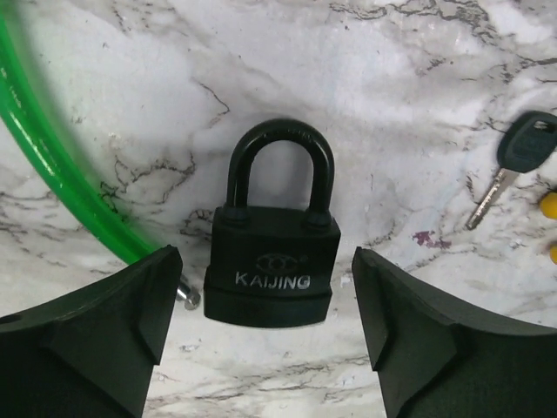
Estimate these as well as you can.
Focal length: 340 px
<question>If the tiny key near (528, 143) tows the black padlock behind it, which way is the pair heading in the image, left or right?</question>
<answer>right</answer>
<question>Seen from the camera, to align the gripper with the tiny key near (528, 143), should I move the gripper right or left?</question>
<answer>right</answer>
